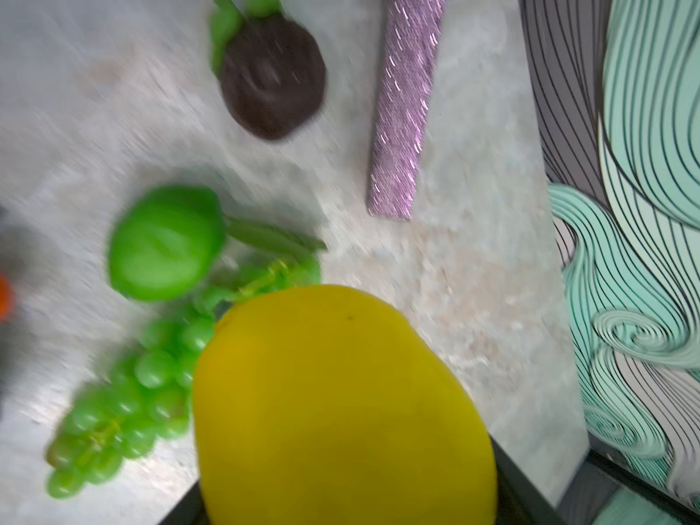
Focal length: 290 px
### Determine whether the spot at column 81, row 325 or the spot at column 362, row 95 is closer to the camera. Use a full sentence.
Comparing the spot at column 81, row 325 and the spot at column 362, row 95, the smaller distance from the camera belongs to the spot at column 81, row 325.

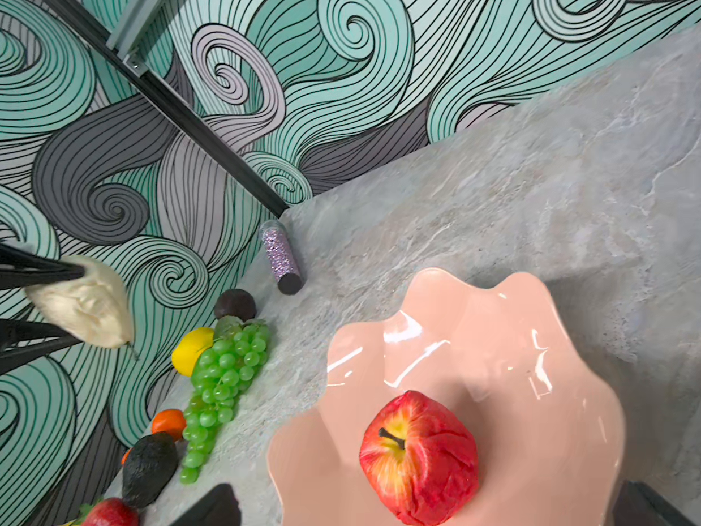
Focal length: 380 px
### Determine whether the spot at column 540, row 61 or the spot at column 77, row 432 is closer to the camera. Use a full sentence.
Comparing the spot at column 540, row 61 and the spot at column 77, row 432, the smaller distance from the camera belongs to the spot at column 540, row 61.

